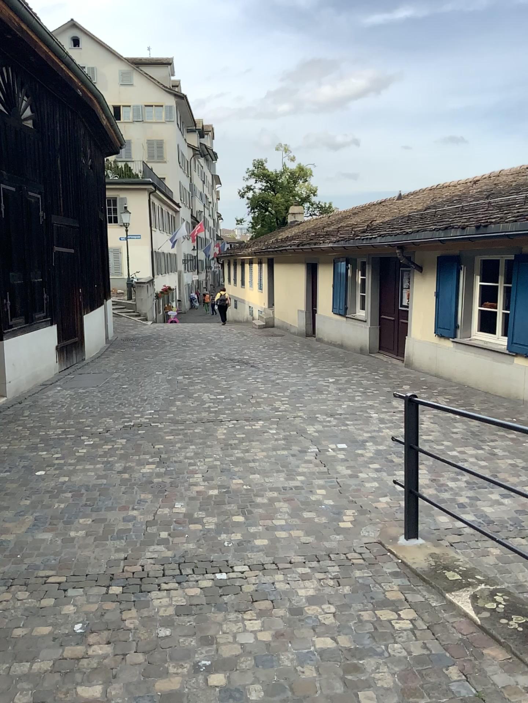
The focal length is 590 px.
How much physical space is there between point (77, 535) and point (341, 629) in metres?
1.95

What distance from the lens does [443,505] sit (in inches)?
179

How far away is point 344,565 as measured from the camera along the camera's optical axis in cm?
355

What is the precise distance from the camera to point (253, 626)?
2.86 meters

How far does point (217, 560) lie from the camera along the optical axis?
3.61m

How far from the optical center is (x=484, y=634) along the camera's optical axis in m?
2.79

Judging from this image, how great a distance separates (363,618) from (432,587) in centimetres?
54

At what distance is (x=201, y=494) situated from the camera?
15.3ft

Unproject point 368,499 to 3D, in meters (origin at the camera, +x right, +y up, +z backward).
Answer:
(0.85, -1.25, -4.70)

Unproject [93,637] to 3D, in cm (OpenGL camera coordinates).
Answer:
(-80, -139, -277)

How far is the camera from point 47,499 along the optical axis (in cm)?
451

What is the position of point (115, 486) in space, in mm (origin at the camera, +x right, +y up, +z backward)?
(-1206, -1166, -4789)

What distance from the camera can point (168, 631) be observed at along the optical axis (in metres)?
2.82

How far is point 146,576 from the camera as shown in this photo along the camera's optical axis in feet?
11.1
